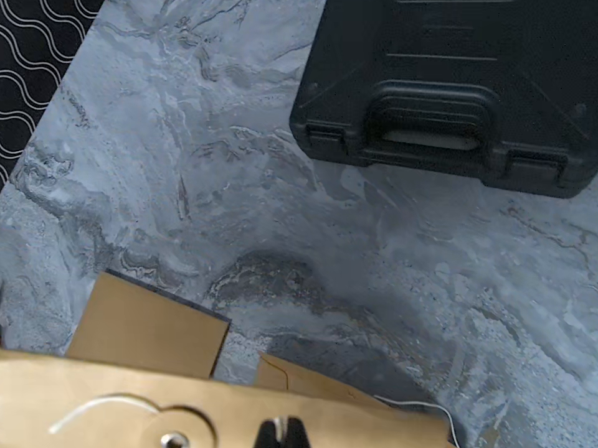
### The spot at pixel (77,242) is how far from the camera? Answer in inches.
19.3 in.

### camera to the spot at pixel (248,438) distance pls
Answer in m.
0.135 m.

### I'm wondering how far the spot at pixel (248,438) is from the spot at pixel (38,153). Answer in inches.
22.4 in.

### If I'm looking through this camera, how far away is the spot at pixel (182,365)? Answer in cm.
39.8 cm.

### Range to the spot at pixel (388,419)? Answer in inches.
5.4 in.

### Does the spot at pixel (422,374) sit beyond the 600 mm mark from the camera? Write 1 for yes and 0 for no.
0

